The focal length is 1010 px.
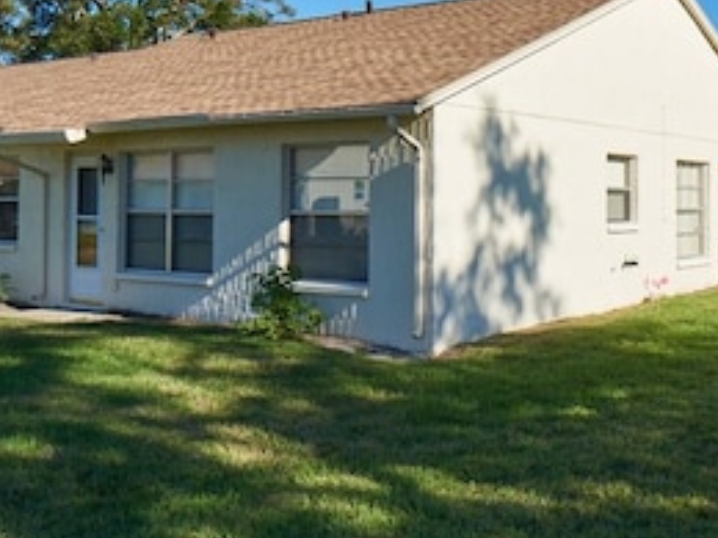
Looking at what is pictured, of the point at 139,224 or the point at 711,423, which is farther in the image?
the point at 139,224

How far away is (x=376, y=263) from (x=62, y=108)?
7238 millimetres

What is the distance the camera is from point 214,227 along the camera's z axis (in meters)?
13.5

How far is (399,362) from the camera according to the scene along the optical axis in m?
10.5

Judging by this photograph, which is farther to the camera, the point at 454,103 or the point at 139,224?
the point at 139,224

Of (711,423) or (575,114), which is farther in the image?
(575,114)

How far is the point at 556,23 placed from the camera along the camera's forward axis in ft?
42.8

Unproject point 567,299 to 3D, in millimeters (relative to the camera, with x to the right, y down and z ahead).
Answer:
(2786, 415, 13383)

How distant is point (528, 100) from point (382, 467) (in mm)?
6959

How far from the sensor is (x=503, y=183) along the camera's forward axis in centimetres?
1202

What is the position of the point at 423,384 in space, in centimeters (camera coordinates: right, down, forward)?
(60, 103, 923)

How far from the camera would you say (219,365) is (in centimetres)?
1023

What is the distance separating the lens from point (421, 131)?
35.9 feet

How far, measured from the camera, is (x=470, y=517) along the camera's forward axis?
5461 mm

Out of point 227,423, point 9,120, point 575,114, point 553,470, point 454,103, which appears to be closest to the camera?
point 553,470

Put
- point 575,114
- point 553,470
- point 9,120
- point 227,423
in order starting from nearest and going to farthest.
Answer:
point 553,470 < point 227,423 < point 575,114 < point 9,120

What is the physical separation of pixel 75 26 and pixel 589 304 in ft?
97.7

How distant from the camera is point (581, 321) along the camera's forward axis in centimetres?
1308

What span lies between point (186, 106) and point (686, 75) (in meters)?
8.05

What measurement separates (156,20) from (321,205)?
2799 cm

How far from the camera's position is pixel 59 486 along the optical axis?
6395mm

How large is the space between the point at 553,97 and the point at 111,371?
6311mm

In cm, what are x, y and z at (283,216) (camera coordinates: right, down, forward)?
(-87, -65, 1253)
